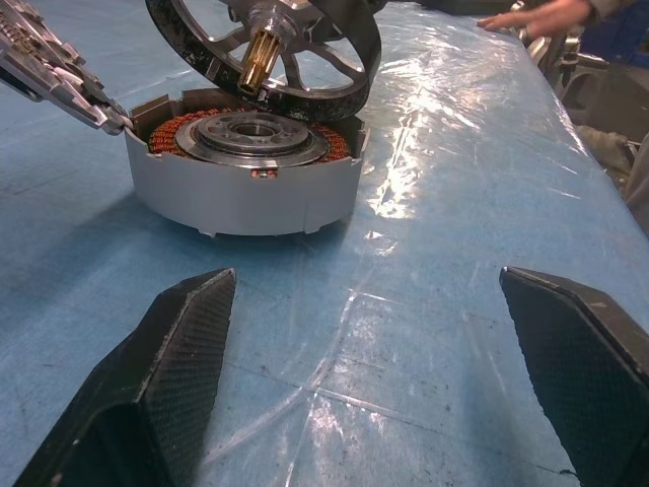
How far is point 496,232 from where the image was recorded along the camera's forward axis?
16.8 centimetres

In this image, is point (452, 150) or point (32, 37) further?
point (452, 150)

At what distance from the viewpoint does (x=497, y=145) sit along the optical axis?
244 mm

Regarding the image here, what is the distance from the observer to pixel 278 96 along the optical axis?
0.161 m

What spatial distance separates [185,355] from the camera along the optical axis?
0.232 feet

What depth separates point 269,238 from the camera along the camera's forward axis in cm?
14.7

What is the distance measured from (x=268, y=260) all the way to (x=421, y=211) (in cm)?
7.5

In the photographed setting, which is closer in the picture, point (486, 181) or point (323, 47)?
point (323, 47)

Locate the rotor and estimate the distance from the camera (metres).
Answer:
(266, 56), 0.143 metres

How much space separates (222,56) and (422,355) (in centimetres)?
12.7

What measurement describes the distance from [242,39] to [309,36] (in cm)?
2.7

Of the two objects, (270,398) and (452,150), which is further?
(452,150)

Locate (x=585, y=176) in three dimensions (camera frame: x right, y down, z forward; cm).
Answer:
(14.8, -4.1, 22.7)

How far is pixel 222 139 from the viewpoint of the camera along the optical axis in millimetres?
136

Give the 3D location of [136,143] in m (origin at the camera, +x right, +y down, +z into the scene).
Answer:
(-0.060, -0.032, 0.123)

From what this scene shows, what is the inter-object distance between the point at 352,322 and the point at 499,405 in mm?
45

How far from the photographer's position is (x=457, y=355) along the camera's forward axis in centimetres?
11.6

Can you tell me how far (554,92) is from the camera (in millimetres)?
361
